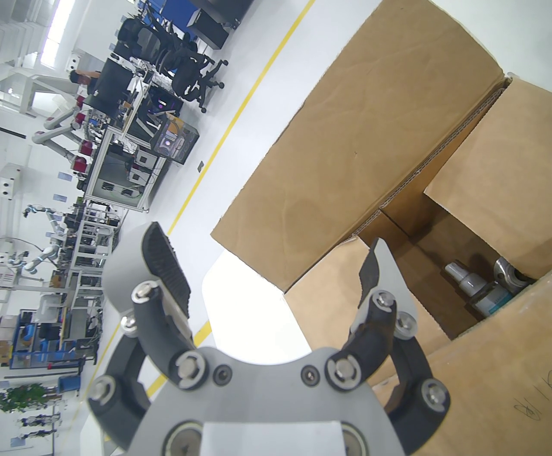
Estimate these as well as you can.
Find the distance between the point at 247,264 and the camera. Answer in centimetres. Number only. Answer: 26.9
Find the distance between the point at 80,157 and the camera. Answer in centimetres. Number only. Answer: 283.5
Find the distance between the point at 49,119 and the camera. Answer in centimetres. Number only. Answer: 267.3
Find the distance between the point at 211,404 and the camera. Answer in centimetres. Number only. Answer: 5.4
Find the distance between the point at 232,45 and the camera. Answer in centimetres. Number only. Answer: 256.4
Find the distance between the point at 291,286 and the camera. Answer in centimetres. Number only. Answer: 26.3
